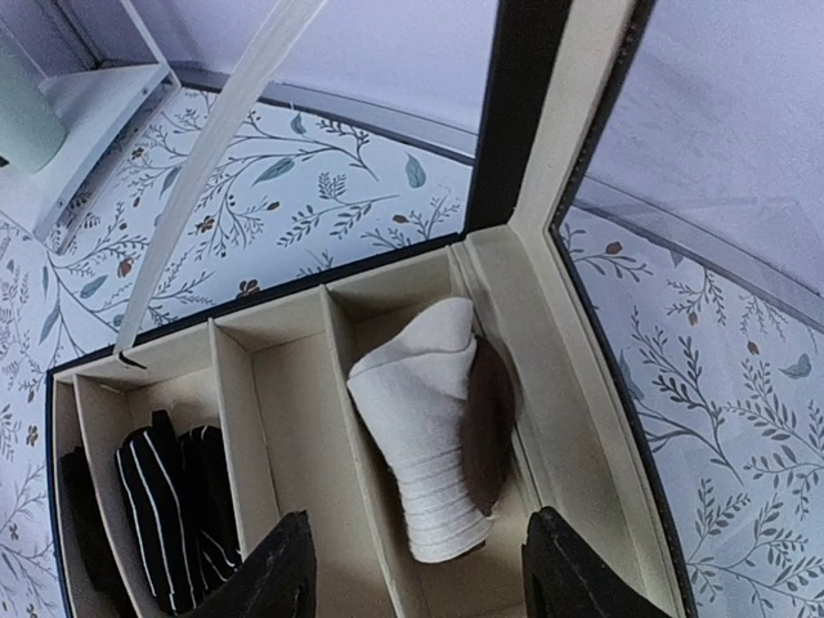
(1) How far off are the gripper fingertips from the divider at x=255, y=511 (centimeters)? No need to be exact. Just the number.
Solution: 11
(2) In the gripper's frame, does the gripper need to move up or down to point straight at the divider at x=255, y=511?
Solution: down
